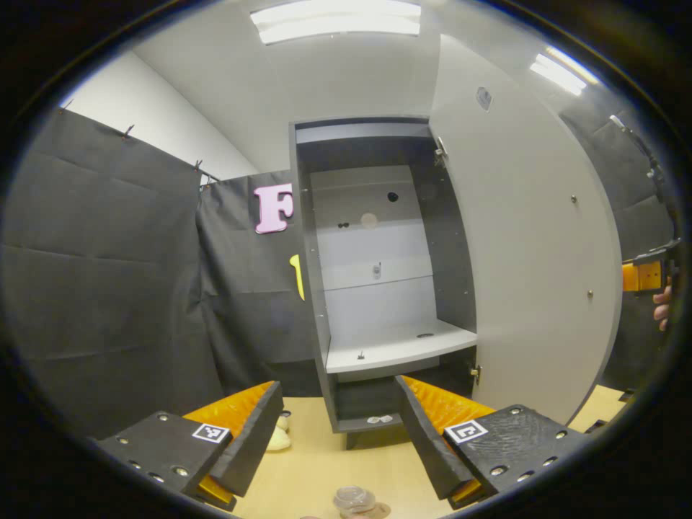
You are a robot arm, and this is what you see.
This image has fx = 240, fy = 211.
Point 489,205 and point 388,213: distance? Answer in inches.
About 17.7 in.
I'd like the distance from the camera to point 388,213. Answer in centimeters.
83.4 cm, roughly.
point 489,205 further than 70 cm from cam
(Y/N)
N
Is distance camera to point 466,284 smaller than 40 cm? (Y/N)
N
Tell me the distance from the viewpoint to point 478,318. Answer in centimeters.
Somewhere near 49.8 cm.
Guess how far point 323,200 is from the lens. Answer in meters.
About 0.831 m.
